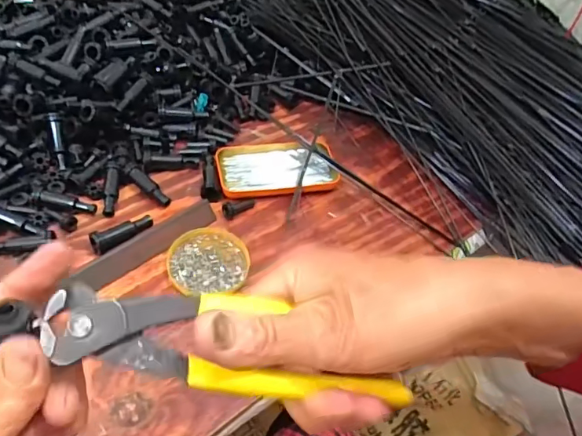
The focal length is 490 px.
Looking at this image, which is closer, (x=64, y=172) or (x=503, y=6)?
(x=64, y=172)

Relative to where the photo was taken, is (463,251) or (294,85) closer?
(463,251)

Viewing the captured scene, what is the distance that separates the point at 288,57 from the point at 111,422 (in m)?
0.54

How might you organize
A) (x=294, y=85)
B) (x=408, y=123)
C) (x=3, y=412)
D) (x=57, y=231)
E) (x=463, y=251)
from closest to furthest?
(x=3, y=412), (x=57, y=231), (x=463, y=251), (x=408, y=123), (x=294, y=85)

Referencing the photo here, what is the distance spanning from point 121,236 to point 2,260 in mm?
115

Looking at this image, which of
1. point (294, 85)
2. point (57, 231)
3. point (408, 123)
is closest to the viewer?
point (57, 231)

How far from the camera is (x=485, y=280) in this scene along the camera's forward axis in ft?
0.69

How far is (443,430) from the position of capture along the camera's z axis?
1174mm

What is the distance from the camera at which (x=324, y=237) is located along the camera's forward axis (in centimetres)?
56.7

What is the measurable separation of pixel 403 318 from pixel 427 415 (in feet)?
3.65

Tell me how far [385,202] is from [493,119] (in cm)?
17.0

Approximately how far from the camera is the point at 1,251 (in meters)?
0.49

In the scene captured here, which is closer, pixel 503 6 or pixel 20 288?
pixel 20 288

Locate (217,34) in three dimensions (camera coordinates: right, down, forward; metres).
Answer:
(-0.112, -0.278, 0.746)

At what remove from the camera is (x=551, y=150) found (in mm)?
590

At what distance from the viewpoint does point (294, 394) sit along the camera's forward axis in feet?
0.71

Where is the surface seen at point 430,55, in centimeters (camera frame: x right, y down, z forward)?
(18.5, -21.7, 66.8)

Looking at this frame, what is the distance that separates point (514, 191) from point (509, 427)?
2.754ft

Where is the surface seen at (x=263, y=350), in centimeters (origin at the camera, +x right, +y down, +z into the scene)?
(-1.1, 5.4, 20.2)

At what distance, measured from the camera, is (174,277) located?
1.630 ft

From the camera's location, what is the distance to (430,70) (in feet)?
2.15

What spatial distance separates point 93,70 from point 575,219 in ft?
1.96

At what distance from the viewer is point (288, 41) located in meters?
0.74
